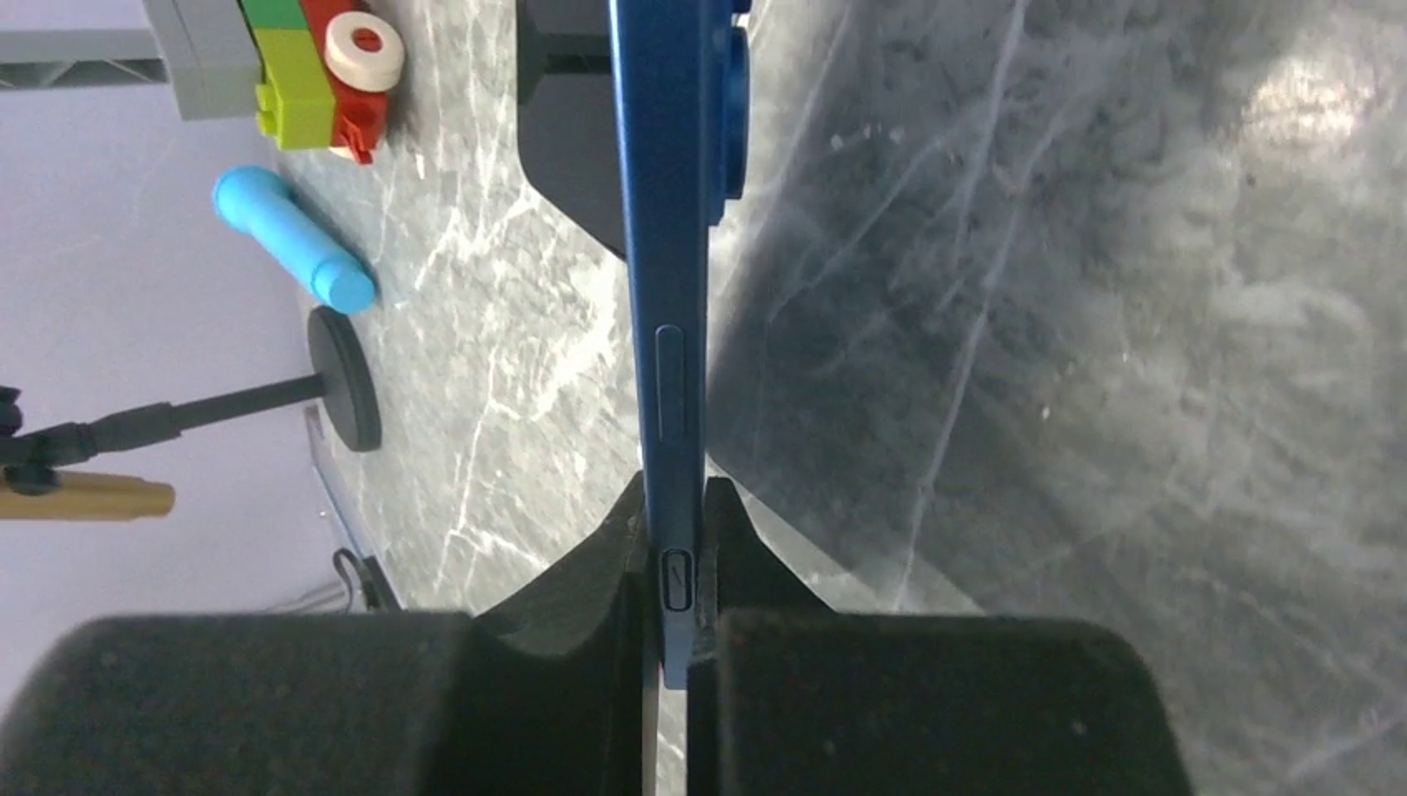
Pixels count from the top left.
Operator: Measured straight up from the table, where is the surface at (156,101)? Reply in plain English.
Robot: Its height is 0.06 meters.
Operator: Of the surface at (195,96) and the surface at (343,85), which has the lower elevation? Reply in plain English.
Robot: It's the surface at (343,85).
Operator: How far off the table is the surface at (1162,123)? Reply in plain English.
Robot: Its height is 0.00 meters.
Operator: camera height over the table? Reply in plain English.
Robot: It's 0.10 meters up.
